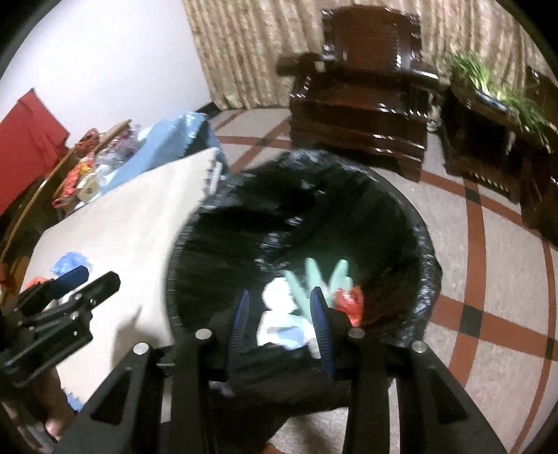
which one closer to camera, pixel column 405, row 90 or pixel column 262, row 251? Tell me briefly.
It looks like pixel column 262, row 251 is nearer.
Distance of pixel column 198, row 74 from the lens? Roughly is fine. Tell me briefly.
Depth: 186 cm.
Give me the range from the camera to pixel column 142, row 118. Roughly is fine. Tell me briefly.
I'd say 156 cm.
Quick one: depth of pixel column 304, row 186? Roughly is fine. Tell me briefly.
Roughly 33 cm.
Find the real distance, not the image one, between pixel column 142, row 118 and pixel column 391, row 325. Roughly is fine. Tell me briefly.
approx 239 cm
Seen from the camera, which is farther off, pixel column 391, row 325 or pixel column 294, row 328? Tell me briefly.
Pixel column 294, row 328 is farther.
